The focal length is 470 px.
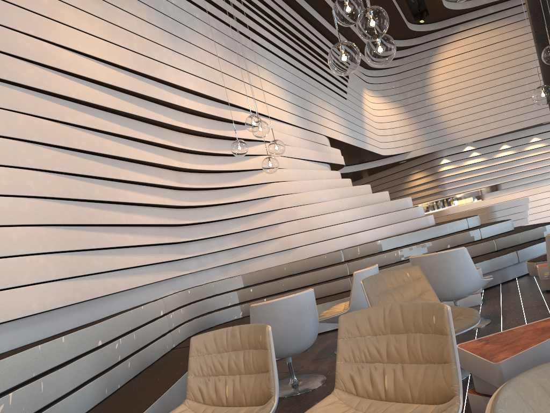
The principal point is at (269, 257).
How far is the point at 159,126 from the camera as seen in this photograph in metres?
4.55

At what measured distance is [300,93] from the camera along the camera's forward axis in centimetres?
771

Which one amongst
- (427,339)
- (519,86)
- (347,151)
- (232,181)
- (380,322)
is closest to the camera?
(427,339)

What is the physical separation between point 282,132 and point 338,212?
4.53 ft

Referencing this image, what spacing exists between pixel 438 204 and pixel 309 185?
28.9 ft

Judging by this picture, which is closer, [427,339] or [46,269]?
[427,339]

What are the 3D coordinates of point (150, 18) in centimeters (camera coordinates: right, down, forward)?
(-111, -222, 438)

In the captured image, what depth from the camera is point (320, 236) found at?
21.3 ft

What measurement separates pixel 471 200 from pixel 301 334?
12.2 metres

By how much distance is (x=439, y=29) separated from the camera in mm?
12577

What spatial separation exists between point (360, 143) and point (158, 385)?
849cm

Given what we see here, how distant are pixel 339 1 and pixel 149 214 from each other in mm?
2606

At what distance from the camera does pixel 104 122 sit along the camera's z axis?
3747 mm

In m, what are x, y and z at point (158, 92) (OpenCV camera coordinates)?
(-1.02, -1.52, 4.35)

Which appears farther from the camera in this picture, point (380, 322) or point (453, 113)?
point (453, 113)

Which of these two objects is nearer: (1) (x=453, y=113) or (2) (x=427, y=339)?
(2) (x=427, y=339)

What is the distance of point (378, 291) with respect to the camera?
3571mm

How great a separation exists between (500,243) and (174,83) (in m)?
4.88

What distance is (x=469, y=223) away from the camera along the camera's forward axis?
7.20 meters

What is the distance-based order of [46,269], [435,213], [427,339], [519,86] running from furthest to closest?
[435,213] → [519,86] → [46,269] → [427,339]

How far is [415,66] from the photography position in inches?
509

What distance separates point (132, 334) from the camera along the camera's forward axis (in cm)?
398

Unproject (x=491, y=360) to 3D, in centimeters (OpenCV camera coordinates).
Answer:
(107, 49, 228)
